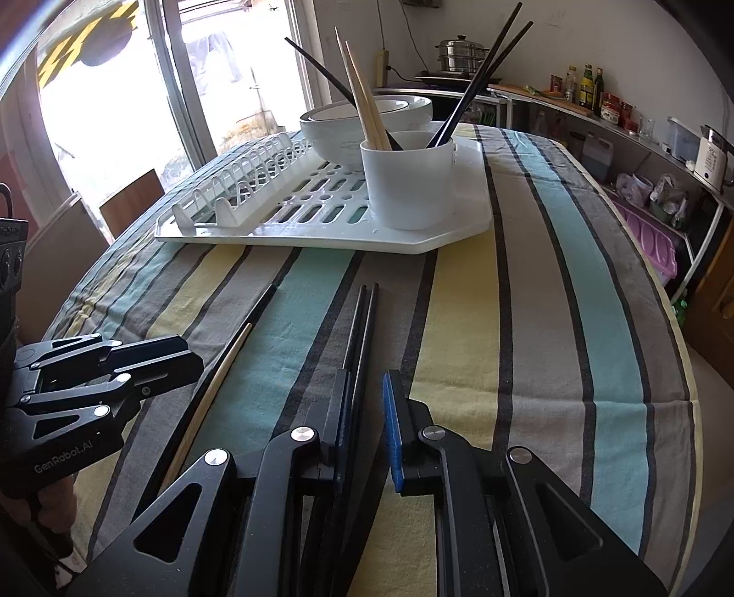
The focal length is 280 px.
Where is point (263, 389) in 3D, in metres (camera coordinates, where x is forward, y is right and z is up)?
(0.144, -0.056, -0.045)

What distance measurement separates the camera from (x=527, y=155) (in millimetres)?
325

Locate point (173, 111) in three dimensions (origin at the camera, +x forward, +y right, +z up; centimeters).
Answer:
(76.3, -80.7, 83.1)

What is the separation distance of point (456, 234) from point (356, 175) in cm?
17.1

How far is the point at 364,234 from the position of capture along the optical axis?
20.2 centimetres

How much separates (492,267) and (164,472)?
9.82 inches

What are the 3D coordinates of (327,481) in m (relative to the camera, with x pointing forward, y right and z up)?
(0.065, -0.010, -0.046)

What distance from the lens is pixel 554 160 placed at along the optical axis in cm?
31.4

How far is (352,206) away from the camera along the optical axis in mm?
240

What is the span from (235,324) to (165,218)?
10.17 inches

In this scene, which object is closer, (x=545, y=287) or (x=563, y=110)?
(x=545, y=287)

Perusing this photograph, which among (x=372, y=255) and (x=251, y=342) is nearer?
(x=251, y=342)

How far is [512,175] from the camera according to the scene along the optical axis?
277mm

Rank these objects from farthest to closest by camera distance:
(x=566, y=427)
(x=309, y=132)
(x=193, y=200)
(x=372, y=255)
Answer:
(x=193, y=200) > (x=309, y=132) > (x=372, y=255) > (x=566, y=427)

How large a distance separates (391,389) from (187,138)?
4.384 ft

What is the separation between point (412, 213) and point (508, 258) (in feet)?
0.257

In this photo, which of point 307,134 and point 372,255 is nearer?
point 372,255

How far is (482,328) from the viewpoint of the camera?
0.500 ft

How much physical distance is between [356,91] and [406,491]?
9.81 inches

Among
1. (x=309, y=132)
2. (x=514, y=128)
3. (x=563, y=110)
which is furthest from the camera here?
(x=514, y=128)

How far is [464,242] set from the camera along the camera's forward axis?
20.3 centimetres

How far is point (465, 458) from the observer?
6.6 centimetres

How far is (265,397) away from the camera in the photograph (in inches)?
5.53
